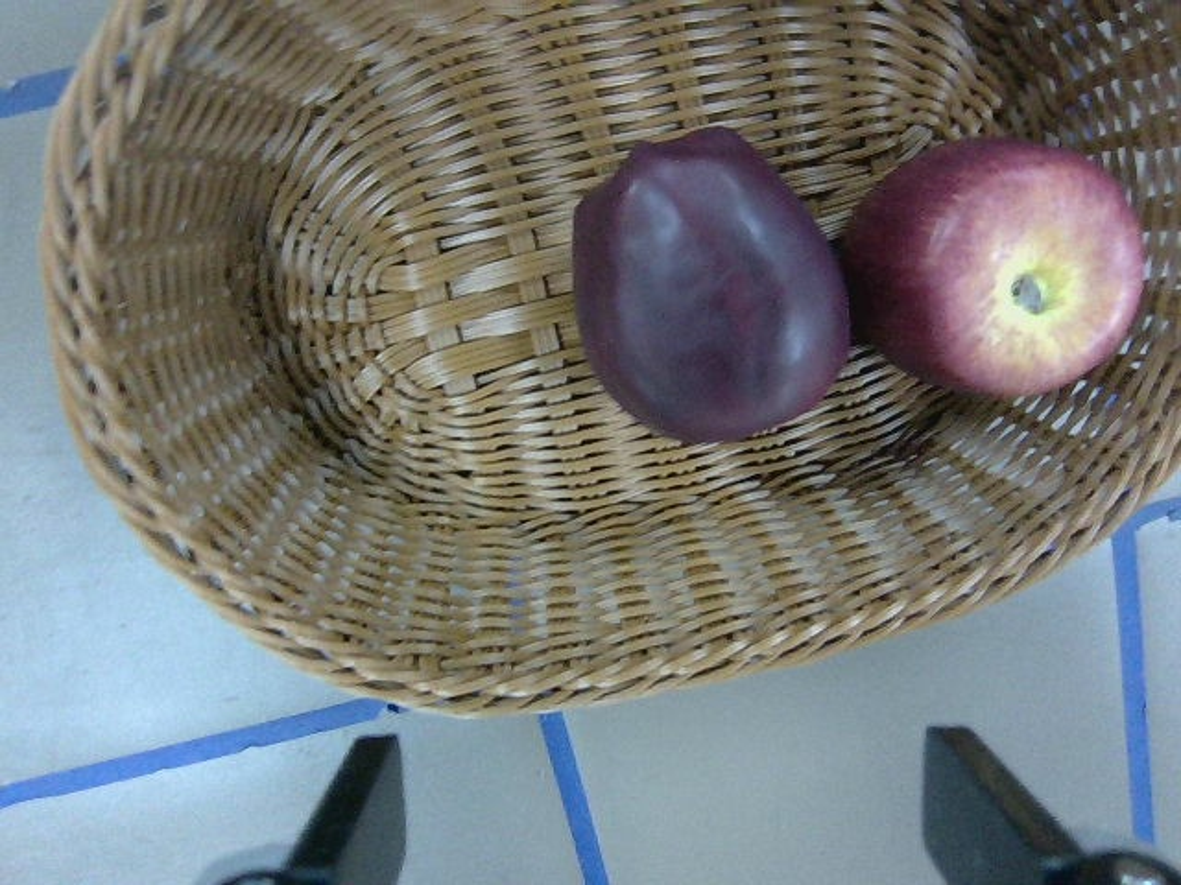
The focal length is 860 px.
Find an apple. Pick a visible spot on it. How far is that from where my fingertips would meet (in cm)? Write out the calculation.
Where the fingertips would meet: at (657, 751), depth: about 16.0 cm
Apple: at (993, 253), depth: about 23.2 cm
Ahead = object depth - fingertip depth = 23.2 - 16.0 = 7.2 cm
Right of the fingertips: about 9.6 cm
Down from the fingertips: about -10.9 cm
Total distance = sqrt(ahead^2 + right^2 + down^2) = sqrt(7.2^2 + 9.6^2 + (-10.9)^2) = 16.2 cm
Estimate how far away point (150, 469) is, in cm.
23.8
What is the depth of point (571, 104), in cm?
27.7
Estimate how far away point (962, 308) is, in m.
0.24
